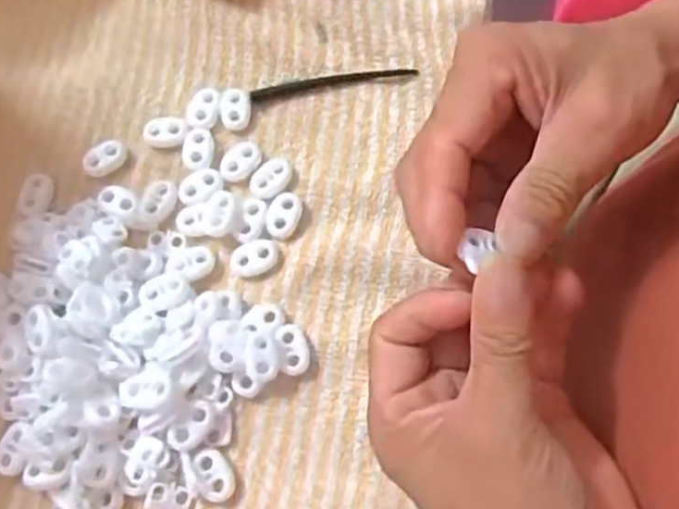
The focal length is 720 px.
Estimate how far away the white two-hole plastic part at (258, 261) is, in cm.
33.6
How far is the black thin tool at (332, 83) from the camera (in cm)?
37.2
